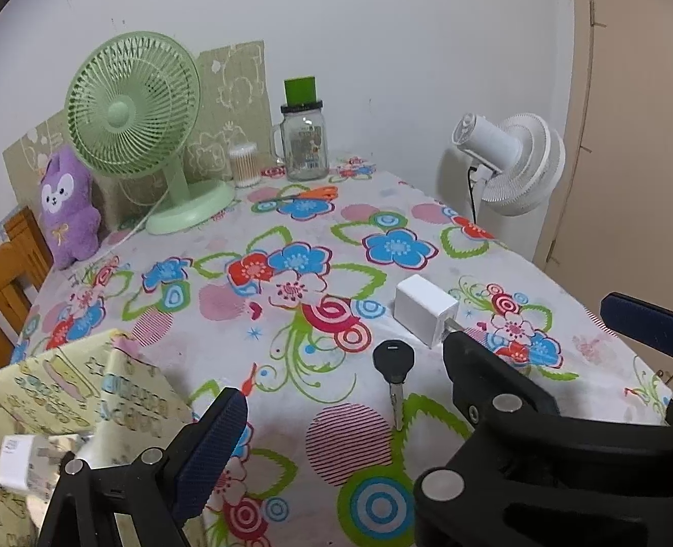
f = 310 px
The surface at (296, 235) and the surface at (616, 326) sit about 34.4 cm from each other.
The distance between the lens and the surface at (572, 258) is 101.1 cm.
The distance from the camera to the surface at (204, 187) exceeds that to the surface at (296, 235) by 13.7 cm.
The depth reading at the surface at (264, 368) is 23.2 cm.
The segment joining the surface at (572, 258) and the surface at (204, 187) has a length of 129.1 cm.
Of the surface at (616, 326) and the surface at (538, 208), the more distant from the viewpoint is the surface at (538, 208).
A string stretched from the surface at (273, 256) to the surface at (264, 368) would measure 15.4 cm.
